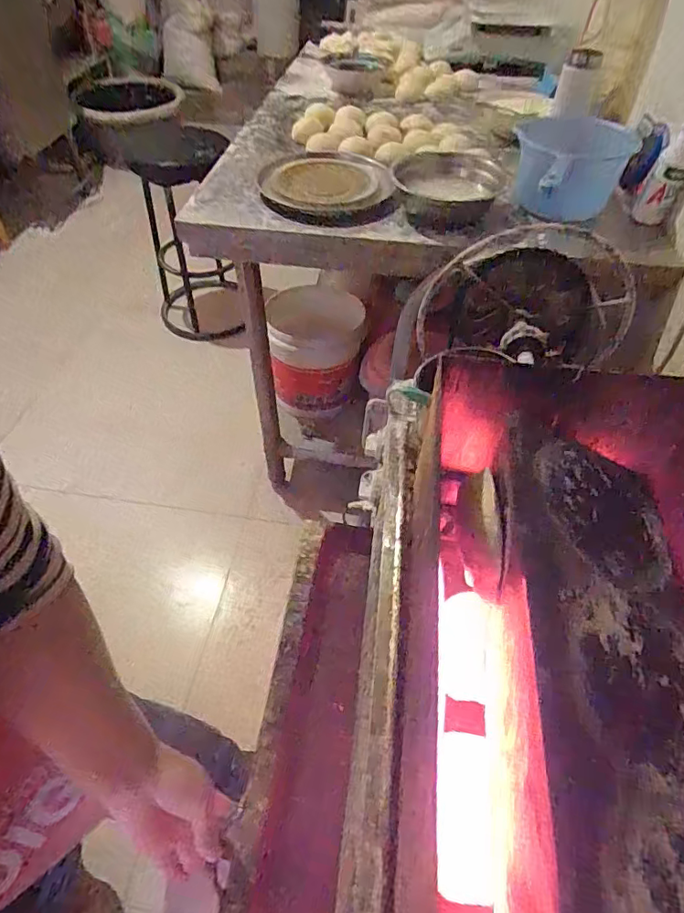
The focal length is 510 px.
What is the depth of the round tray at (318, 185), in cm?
87.2
